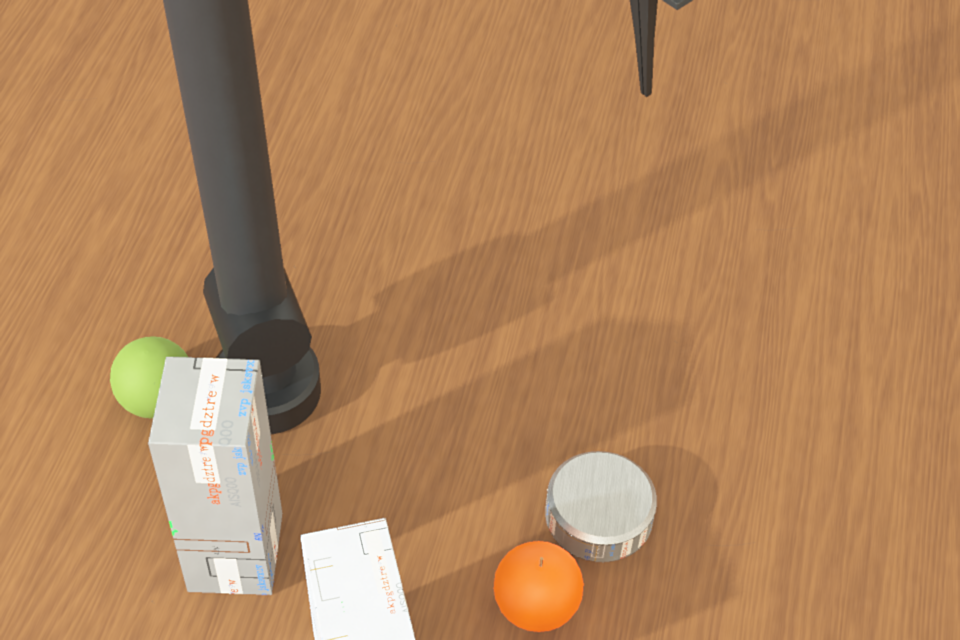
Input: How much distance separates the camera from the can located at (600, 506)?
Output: The can located at (600, 506) lies at roughly 112.4 cm from the camera.
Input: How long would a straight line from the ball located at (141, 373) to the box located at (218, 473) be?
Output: The direct distance between the ball located at (141, 373) and the box located at (218, 473) works out to 21.3 cm.
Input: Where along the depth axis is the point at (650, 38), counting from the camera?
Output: From where the picture was taken, the point at (650, 38) is about 107.1 cm away.
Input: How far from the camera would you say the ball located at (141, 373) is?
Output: Looking through the camera, the ball located at (141, 373) is about 116.0 cm away.
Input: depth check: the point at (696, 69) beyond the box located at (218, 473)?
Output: Yes.
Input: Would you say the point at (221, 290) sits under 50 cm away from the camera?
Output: No.
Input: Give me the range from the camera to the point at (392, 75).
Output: Measured from the camera, the point at (392, 75) is 148.3 cm away.
